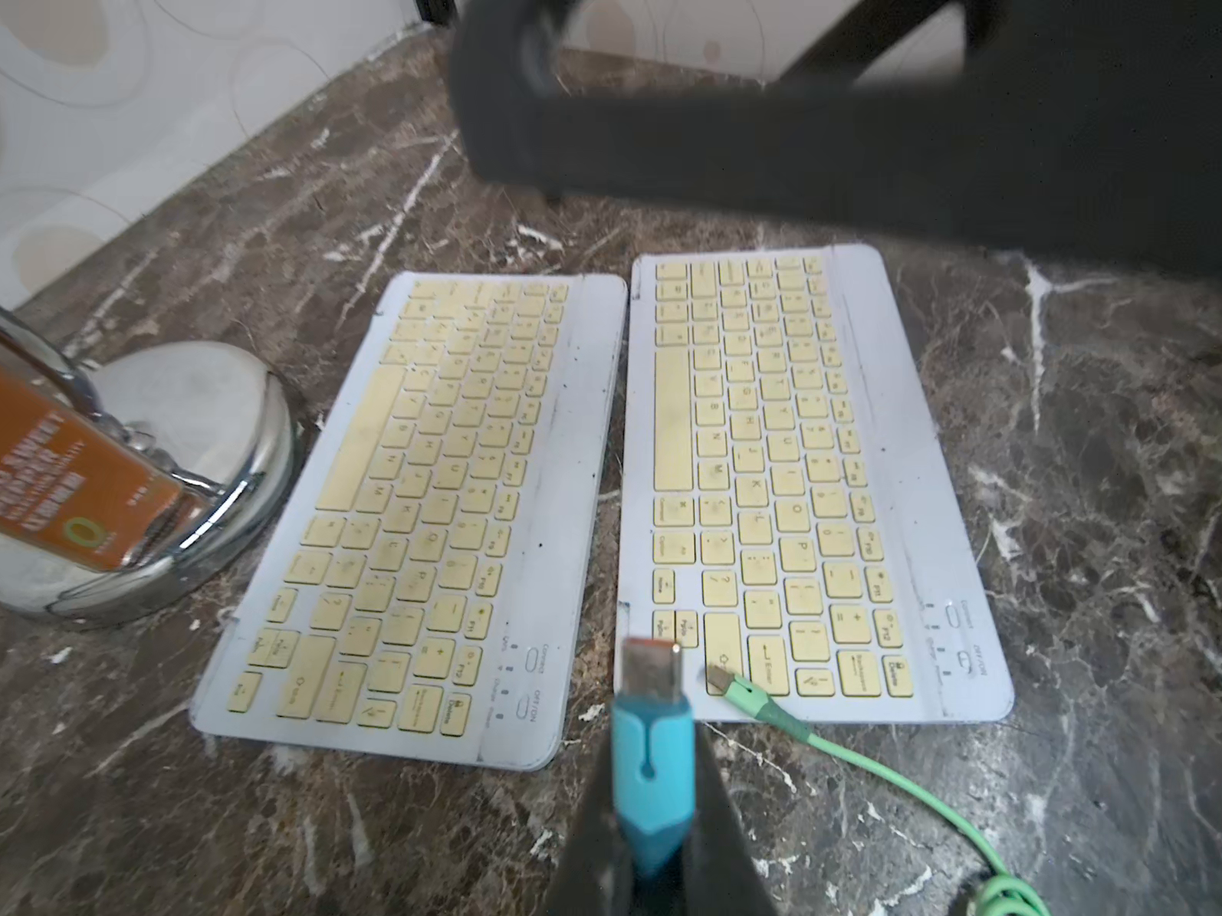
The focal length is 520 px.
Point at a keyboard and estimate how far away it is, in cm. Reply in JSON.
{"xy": [399, 643], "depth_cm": 21.1}
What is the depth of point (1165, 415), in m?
0.250
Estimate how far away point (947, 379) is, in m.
0.267
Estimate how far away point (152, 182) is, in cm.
40.8
